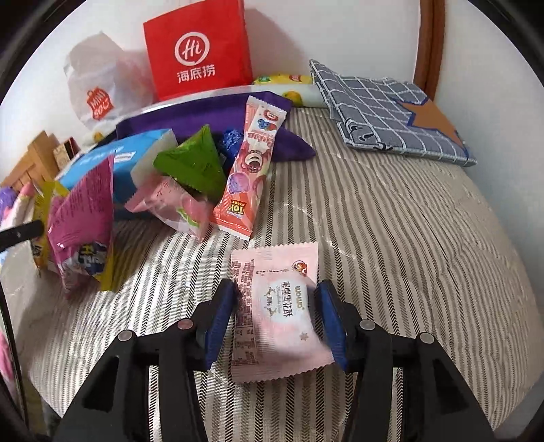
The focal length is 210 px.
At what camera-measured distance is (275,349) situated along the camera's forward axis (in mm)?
94

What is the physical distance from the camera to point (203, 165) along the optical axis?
156 mm

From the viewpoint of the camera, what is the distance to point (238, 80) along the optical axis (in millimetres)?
353

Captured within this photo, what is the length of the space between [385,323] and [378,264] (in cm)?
4.3

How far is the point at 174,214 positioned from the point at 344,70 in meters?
0.54

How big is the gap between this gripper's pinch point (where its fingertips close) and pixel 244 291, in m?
0.03

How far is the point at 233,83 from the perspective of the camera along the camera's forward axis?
35.9cm

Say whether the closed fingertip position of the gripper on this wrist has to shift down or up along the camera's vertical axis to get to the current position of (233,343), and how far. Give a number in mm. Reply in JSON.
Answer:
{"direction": "down", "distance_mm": 25}

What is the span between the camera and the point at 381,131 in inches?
8.84

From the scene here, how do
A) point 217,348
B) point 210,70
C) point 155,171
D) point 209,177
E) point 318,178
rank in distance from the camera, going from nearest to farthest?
point 217,348 < point 155,171 < point 209,177 < point 318,178 < point 210,70

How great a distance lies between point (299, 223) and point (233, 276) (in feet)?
0.22

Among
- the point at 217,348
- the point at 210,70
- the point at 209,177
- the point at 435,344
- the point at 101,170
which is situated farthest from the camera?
the point at 210,70

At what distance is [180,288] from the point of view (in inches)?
4.92

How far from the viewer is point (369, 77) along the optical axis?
40.4 centimetres

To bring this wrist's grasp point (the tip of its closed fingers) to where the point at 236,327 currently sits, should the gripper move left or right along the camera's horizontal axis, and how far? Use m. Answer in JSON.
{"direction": "left", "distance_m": 0.022}

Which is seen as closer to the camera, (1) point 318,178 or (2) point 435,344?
(2) point 435,344

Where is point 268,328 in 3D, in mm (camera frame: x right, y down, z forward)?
(-4, 49, 99)

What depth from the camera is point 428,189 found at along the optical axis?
7.39 inches

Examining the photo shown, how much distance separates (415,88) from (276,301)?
0.52 meters

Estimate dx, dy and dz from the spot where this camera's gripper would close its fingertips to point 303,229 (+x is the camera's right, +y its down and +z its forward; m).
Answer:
(0.019, -0.038, 0.027)

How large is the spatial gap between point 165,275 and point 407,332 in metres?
0.16

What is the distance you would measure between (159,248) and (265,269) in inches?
3.50

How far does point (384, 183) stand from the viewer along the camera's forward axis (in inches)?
7.61

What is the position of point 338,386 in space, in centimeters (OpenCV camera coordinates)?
(3.3, 8.2, 8.6)

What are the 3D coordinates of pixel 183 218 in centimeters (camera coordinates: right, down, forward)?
(-6.7, -1.0, 14.1)

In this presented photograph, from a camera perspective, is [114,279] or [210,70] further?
[210,70]
